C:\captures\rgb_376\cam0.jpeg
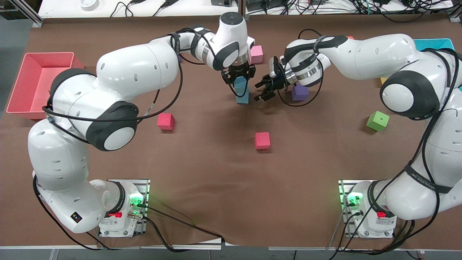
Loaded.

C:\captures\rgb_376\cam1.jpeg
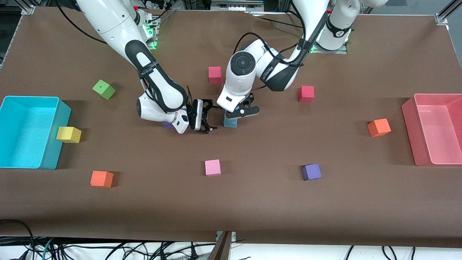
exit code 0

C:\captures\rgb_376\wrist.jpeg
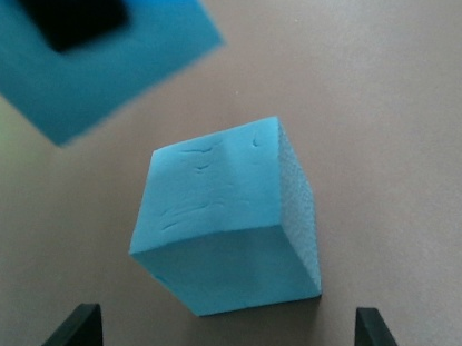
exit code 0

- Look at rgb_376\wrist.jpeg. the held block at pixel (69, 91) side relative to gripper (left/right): left
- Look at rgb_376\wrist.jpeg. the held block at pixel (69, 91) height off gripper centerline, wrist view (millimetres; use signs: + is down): -85
